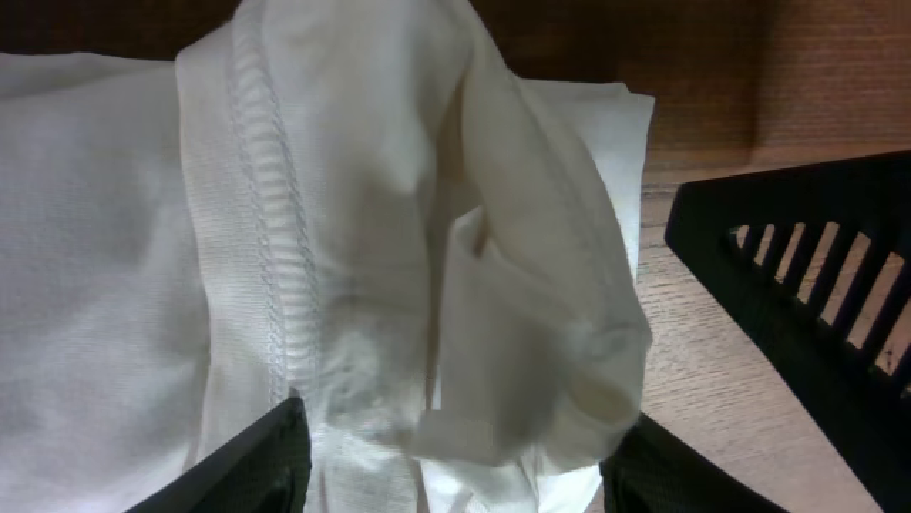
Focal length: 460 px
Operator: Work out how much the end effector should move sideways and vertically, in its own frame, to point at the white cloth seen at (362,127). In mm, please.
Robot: 20 millimeters left, 54 millimeters up
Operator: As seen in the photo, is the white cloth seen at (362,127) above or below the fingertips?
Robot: above
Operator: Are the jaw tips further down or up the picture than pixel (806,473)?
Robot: up
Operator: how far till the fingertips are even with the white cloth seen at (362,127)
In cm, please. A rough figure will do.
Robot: 3 centimeters
